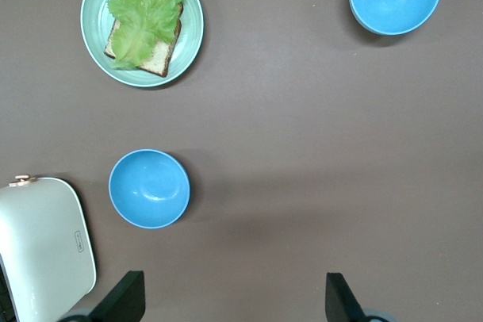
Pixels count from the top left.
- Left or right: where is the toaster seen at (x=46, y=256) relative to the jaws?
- My answer: left.
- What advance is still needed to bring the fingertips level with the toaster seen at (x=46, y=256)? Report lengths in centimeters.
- 28.5 centimeters or so.
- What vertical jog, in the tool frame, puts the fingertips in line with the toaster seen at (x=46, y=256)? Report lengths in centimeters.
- Move 10.4 centimeters down.
